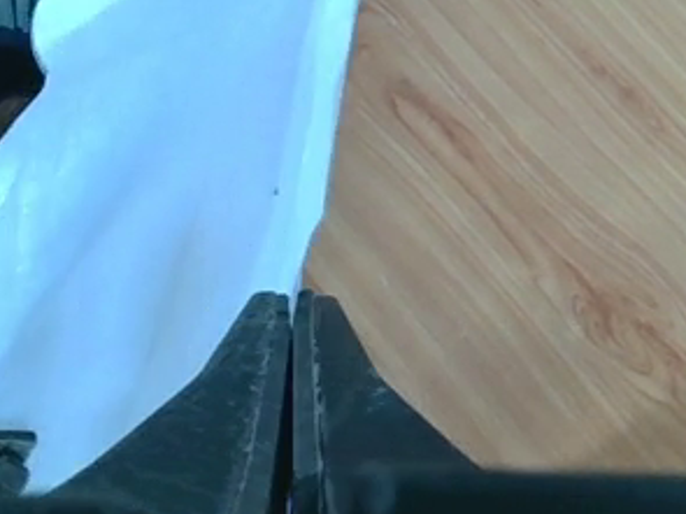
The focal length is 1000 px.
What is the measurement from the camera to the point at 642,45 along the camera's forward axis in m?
0.48

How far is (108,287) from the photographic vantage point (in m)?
0.16

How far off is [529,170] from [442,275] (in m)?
0.06

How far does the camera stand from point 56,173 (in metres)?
0.16

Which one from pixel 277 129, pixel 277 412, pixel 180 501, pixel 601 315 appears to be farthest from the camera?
pixel 601 315

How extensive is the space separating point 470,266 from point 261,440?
378 mm

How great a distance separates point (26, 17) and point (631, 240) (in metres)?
0.29

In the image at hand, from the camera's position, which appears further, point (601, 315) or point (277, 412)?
point (601, 315)

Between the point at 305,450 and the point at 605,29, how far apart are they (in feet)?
1.41

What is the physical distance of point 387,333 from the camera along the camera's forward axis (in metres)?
0.46

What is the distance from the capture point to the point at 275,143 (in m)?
0.15

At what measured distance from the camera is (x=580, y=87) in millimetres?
473

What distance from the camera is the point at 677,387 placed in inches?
18.05

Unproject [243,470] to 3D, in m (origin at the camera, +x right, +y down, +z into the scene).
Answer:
(-0.008, 0.017, 0.082)

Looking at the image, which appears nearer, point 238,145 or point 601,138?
point 238,145

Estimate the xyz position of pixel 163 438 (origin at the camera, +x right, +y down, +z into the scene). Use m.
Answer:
(-0.016, 0.016, 0.089)

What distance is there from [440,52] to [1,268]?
349 millimetres

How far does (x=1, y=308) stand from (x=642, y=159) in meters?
0.37

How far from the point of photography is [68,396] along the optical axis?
0.506 ft

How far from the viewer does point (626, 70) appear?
1.557 ft

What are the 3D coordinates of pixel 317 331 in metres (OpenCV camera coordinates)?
(-0.003, 0.009, 0.122)

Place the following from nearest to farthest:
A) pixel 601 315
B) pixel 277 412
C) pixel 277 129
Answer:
pixel 277 412
pixel 277 129
pixel 601 315

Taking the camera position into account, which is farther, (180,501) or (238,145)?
(238,145)
